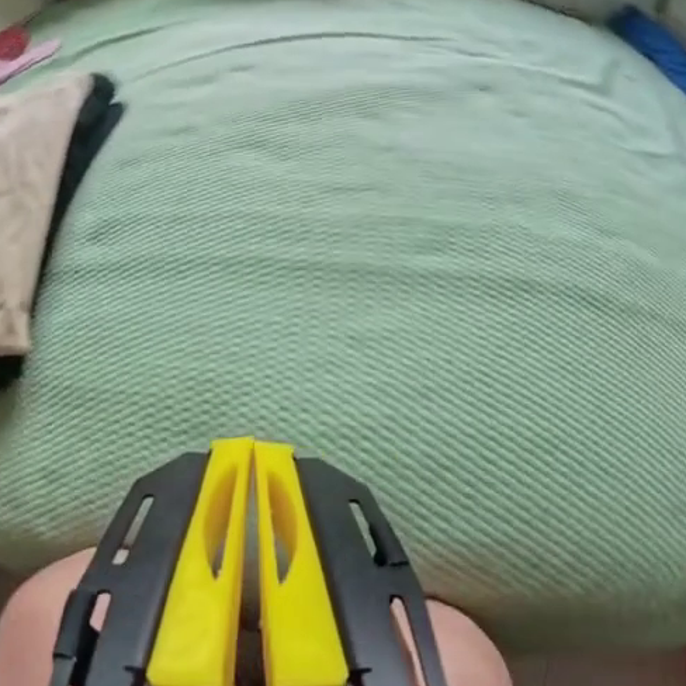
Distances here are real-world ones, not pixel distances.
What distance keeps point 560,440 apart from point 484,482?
0.200 ft

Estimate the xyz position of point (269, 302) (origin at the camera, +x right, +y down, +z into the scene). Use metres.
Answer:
(-0.048, -0.028, 0.262)

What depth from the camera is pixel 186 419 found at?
0.217 meters

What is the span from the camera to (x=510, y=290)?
282mm

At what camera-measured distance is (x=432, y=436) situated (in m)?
0.222

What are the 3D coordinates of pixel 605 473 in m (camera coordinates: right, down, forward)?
(0.174, 0.069, 0.219)

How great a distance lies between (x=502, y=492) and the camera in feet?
0.690

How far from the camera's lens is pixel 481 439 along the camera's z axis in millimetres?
224

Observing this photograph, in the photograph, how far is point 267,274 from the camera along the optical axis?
27.4 cm

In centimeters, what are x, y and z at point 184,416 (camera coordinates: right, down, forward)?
(-9.4, 4.1, 21.8)

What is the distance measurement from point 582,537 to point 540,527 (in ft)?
0.109

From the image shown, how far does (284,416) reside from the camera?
0.223 m

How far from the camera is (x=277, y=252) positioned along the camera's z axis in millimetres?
284

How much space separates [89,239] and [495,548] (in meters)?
0.378

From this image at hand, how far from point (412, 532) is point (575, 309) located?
20.5 centimetres

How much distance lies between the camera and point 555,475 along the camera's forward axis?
0.216m

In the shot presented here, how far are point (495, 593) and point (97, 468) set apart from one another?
0.260 metres

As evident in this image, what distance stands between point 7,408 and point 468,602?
1.133 ft
